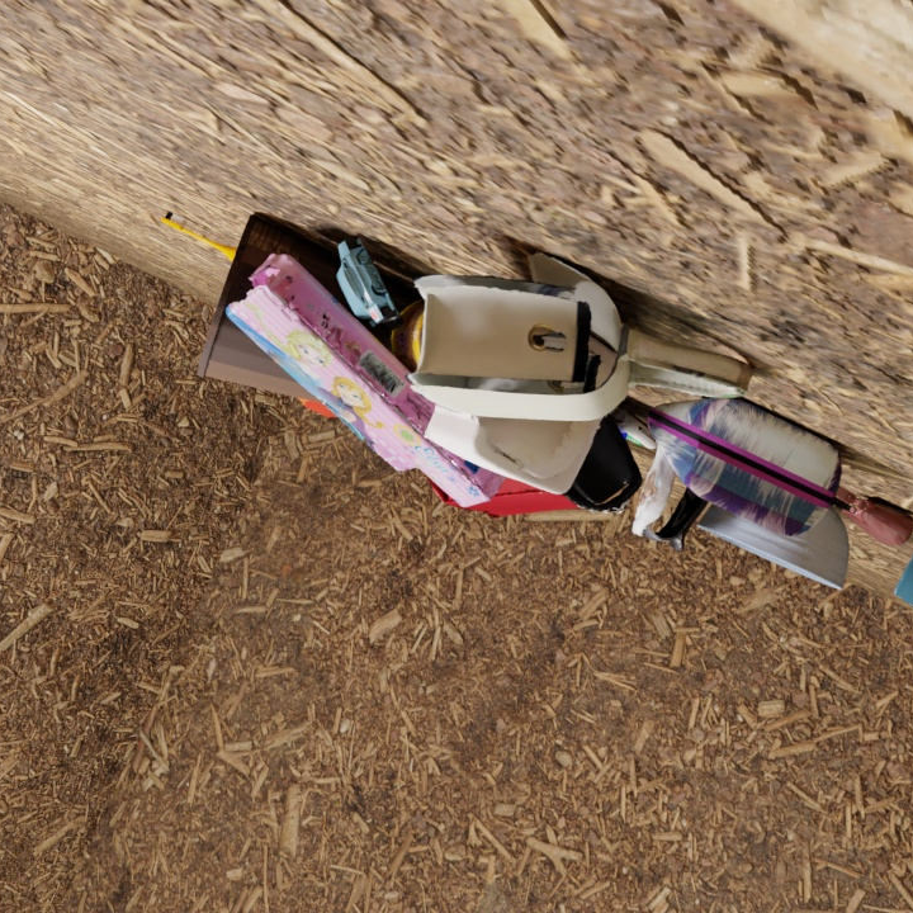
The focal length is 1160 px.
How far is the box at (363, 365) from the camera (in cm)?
84.3
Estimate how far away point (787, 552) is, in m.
1.085
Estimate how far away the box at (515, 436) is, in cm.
74.0
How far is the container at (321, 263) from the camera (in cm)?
92.9
